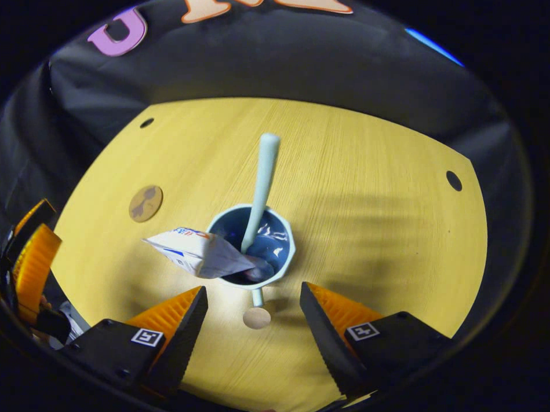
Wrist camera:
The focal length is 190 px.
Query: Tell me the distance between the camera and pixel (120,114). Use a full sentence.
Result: The photo places pixel (120,114) at a depth of 435 mm.
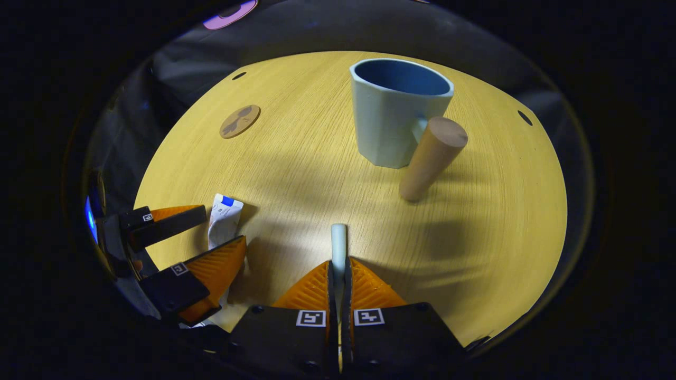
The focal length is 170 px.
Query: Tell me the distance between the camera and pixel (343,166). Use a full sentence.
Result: The photo places pixel (343,166) at a depth of 178 mm.
